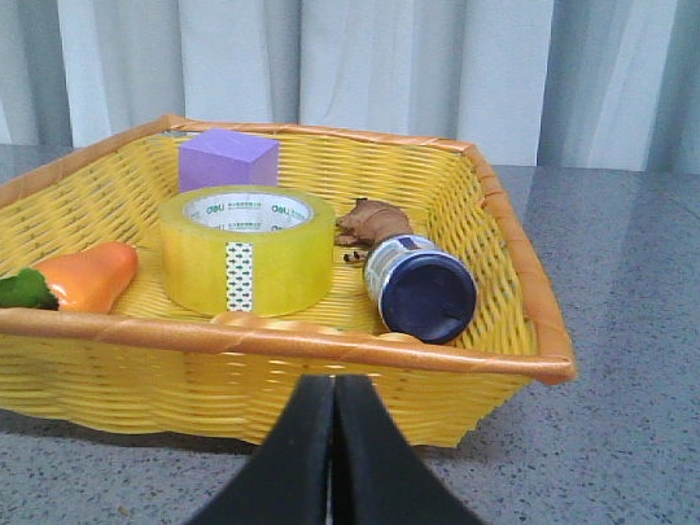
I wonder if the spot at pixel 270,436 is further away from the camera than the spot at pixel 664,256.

nope

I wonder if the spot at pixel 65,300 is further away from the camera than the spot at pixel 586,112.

nope

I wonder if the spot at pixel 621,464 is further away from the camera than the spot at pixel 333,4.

nope

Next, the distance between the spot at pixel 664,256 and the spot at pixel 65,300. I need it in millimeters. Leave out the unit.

437

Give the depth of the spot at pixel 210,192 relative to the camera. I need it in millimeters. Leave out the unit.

431

